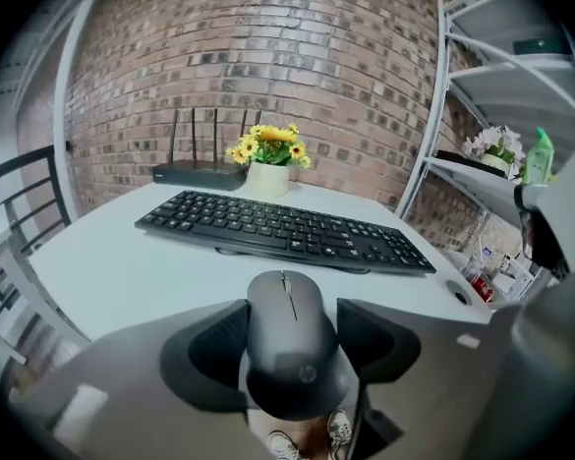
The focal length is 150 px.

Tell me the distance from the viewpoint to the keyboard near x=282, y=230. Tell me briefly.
The keyboard near x=282, y=230 is at a depth of 18.5 cm.
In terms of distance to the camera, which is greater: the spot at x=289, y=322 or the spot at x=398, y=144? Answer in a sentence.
When the spot at x=289, y=322 and the spot at x=398, y=144 are compared by camera distance, the farther is the spot at x=398, y=144.
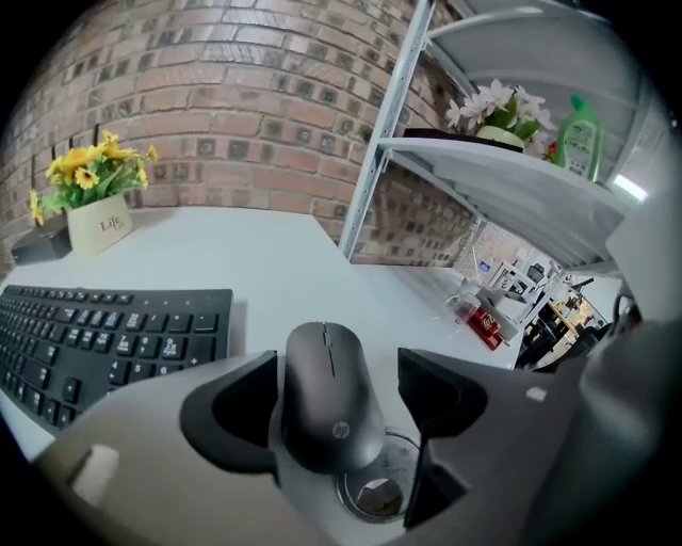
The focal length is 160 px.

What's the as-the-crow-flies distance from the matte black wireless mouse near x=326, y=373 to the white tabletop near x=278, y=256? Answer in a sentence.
The Euclidean distance from the matte black wireless mouse near x=326, y=373 to the white tabletop near x=278, y=256 measures 19.9 cm.
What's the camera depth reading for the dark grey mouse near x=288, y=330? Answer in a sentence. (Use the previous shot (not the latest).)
The estimated depth of the dark grey mouse near x=288, y=330 from the camera is 6.7 cm.
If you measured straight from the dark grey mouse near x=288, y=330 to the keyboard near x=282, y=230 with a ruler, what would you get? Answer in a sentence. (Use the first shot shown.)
The direct distance between the dark grey mouse near x=288, y=330 and the keyboard near x=282, y=230 works out to 12.9 cm.
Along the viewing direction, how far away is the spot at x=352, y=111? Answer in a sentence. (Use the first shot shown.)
In camera coordinates, the spot at x=352, y=111 has a depth of 43.3 cm.
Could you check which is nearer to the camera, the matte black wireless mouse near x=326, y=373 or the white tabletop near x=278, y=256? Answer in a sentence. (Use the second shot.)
Between the matte black wireless mouse near x=326, y=373 and the white tabletop near x=278, y=256, the one closer to the camera is the matte black wireless mouse.
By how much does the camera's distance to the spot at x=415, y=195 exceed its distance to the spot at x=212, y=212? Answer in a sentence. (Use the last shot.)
From the viewpoint, the spot at x=415, y=195 is farther than the spot at x=212, y=212 by approximately 24.9 cm.
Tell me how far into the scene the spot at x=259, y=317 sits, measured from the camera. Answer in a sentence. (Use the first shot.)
Measured from the camera, the spot at x=259, y=317 is 7.6 cm away.
